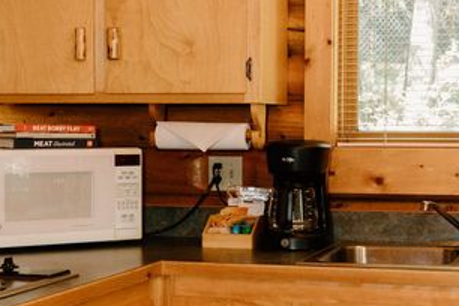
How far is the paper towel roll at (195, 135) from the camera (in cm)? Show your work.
Edge pixels: (152, 136), (250, 138)
Physical size ~ 29.8 cm
Size in the image = sqrt((250 - 152)**2 + (138 - 136)**2) = 98 px
Focal length ~ 1120 px
Distance = focal length * physical size / size in the image = 1120 * 29.8 / 98 = 340.6 cm
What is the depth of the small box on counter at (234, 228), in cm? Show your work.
Edge pixels: (204, 228), (257, 228)
Physical size ~ 15.3 cm
Size in the image = 257 - 204 = 53 px
Distance = focal length * physical size / size in the image = 1120 * 15.3 / 53 = 323.3 cm
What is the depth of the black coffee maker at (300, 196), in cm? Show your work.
Edge pixels: (297, 140), (296, 252)
Physical size ~ 32.3 cm
Size in the image = sqrt((297 - 296)**2 + (252 - 140)**2) = 112 px
Distance = focal length * physical size / size in the image = 1120 * 32.3 / 112 = 323.0 cm
